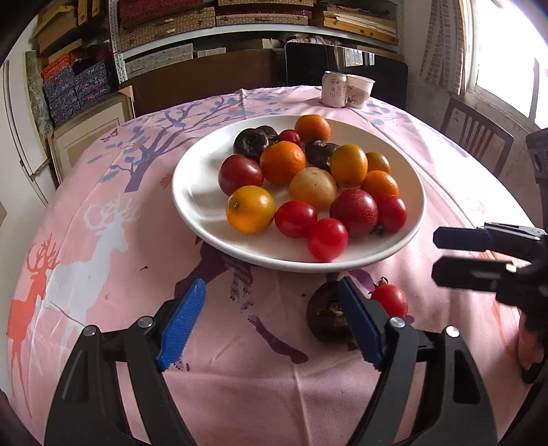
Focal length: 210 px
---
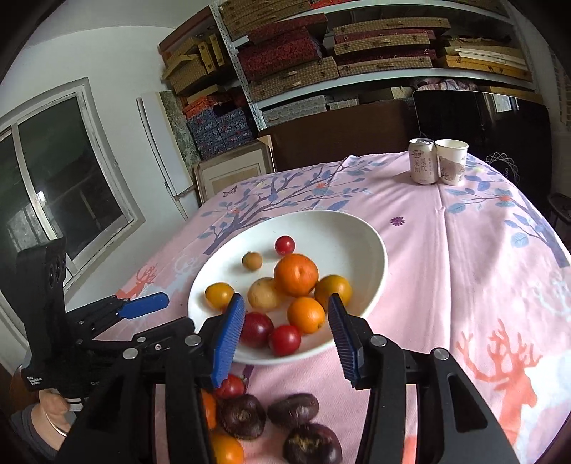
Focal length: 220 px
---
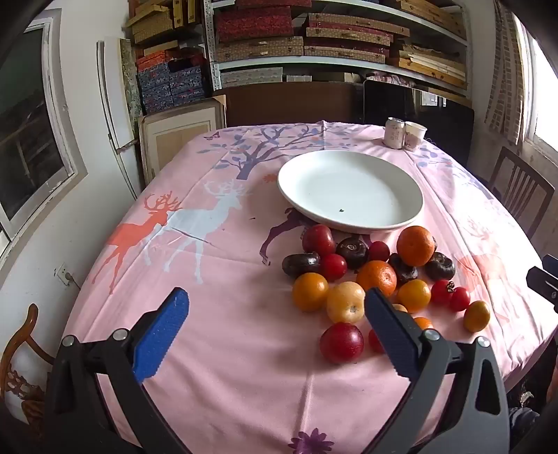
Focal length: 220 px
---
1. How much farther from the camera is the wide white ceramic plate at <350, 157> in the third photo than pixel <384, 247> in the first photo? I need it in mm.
290 mm
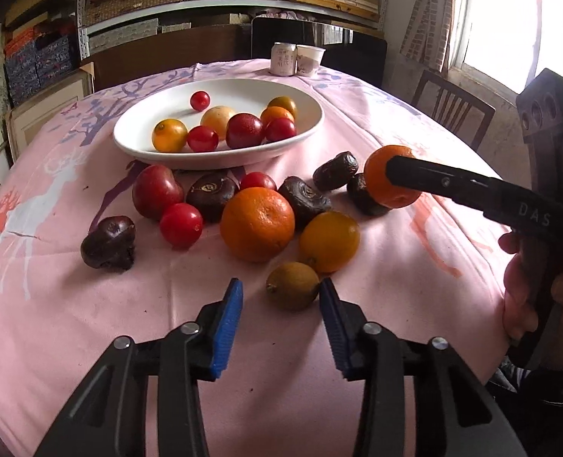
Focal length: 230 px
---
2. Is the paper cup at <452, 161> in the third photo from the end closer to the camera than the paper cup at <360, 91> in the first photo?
yes
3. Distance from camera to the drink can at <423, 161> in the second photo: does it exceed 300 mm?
yes
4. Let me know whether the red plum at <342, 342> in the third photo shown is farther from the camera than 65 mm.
yes
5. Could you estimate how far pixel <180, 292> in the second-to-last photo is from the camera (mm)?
95 mm
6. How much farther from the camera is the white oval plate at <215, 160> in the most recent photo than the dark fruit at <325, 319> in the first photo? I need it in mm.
63 mm
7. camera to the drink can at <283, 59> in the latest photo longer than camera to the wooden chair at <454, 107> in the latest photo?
no
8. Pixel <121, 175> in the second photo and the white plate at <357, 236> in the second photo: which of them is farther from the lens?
pixel <121, 175> in the second photo
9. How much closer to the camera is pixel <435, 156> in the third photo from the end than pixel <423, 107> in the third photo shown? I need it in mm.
642 mm
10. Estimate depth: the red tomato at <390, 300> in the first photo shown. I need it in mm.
109 mm
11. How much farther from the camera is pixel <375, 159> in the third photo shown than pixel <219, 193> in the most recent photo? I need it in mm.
247 mm
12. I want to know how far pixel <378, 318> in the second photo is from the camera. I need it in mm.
203 mm
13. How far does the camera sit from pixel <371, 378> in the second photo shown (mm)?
63 mm
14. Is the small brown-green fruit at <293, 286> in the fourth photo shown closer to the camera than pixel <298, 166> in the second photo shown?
yes
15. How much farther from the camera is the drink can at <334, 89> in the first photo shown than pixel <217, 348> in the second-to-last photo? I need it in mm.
232 mm
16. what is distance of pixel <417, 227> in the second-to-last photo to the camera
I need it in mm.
207 mm
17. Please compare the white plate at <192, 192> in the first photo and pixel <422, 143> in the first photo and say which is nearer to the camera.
the white plate at <192, 192> in the first photo
